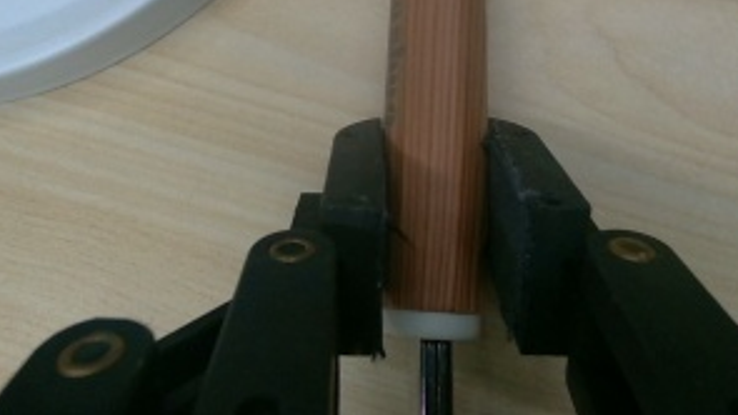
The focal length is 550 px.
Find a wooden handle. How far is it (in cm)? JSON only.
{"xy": [439, 41], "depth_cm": 8.5}
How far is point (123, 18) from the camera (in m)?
0.12
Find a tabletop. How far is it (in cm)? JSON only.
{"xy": [706, 18], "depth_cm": 11.3}
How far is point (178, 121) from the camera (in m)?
0.13
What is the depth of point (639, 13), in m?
0.12
